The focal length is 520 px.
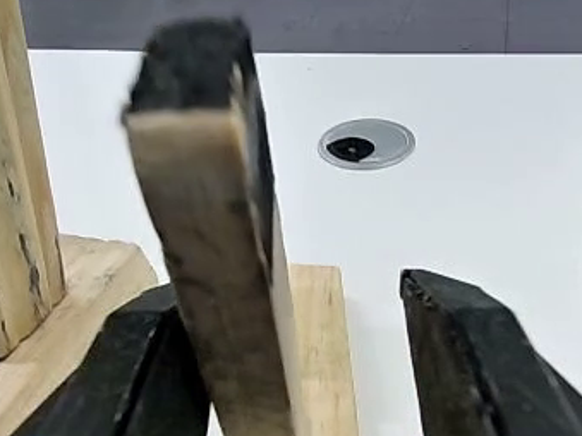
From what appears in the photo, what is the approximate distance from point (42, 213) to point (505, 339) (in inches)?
6.34

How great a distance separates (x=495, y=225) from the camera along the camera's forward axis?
245 millimetres

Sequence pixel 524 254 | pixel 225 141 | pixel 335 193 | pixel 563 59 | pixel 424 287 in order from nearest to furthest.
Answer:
pixel 225 141, pixel 424 287, pixel 524 254, pixel 335 193, pixel 563 59

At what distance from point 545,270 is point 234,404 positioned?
0.19m

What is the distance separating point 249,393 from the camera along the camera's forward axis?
68mm

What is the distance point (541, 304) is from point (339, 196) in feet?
0.38

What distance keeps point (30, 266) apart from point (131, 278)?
43mm

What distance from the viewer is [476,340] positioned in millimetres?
65

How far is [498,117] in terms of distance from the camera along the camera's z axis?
320mm

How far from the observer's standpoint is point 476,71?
370mm

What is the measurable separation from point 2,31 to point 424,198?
19.4 cm

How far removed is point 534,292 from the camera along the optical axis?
21.0cm

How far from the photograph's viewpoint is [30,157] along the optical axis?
0.17 metres

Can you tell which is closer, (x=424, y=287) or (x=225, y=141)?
(x=225, y=141)

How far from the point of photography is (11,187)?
164mm

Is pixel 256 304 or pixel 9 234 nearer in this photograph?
pixel 256 304

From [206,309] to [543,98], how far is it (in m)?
0.33

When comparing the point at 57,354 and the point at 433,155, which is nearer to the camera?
the point at 57,354

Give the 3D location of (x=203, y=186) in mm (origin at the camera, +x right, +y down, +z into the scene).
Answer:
(-9, -3, 53)

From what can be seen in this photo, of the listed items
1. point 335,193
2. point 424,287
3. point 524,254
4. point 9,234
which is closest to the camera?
point 424,287

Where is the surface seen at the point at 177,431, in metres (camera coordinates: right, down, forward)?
(-0.016, 0.030, 0.071)

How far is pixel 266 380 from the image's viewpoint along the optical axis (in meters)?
0.07

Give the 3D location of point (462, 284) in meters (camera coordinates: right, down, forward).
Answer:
(0.029, 0.011, 0.085)
